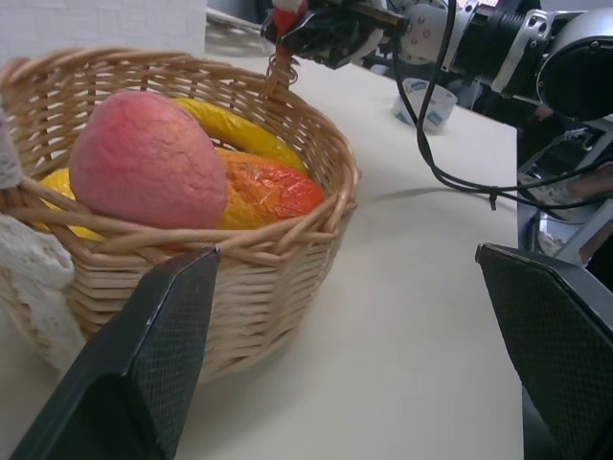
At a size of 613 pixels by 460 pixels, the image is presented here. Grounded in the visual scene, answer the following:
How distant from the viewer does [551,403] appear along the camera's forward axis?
0.072 m

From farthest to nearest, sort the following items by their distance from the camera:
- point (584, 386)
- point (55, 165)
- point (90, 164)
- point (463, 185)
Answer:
point (463, 185)
point (55, 165)
point (90, 164)
point (584, 386)

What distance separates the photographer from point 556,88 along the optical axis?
29.9cm

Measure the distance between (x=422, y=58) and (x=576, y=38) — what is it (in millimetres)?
118

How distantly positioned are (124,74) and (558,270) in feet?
0.886

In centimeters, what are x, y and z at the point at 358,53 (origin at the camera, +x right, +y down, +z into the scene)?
(4.5, -15.0, 31.2)

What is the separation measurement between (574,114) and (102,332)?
368 millimetres

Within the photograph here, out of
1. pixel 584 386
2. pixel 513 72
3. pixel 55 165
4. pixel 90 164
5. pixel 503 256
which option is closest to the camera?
pixel 584 386

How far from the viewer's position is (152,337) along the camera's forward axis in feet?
0.203

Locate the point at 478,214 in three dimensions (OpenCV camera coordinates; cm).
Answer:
(19.7, -2.1, 42.5)

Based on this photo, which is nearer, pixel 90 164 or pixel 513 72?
pixel 90 164

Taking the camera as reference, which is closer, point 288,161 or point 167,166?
point 167,166

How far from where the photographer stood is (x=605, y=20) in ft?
0.910

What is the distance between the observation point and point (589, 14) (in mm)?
291

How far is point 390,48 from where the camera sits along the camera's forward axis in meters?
0.337

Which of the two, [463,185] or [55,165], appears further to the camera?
[463,185]

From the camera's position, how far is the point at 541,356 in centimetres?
7.5

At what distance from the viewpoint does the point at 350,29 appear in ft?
0.940

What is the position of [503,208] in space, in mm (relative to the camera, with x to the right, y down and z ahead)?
(240, -29, 453)

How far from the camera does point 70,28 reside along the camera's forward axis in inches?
16.04

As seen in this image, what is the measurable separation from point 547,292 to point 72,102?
259mm

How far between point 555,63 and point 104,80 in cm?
32.9

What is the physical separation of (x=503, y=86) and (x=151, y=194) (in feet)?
1.081
